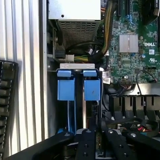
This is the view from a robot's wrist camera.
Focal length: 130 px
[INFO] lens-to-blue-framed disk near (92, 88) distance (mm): 168
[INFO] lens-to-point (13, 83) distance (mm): 311
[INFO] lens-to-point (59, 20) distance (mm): 158
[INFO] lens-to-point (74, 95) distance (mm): 173
